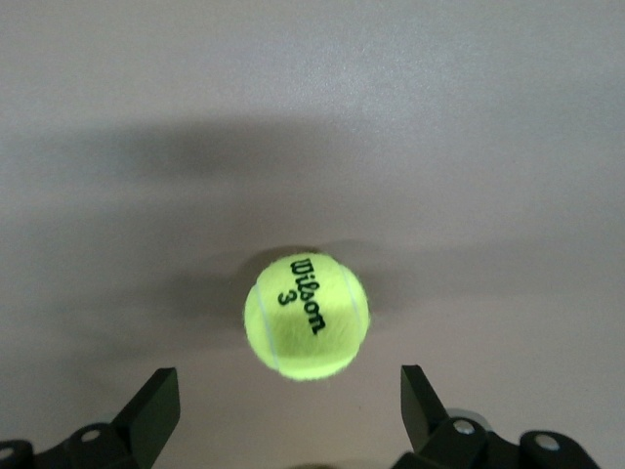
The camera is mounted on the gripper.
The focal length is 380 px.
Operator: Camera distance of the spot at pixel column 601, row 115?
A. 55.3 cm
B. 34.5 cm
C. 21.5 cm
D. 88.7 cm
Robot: C
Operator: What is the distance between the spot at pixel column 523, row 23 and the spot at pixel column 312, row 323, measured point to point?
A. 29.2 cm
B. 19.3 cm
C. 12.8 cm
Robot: B
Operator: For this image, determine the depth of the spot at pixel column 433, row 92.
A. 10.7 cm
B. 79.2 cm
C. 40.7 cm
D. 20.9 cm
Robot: D
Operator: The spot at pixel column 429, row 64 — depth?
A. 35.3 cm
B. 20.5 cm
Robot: B
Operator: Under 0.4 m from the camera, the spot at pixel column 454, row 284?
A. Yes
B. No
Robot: A
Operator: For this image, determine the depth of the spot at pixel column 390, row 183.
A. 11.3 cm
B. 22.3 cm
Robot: B
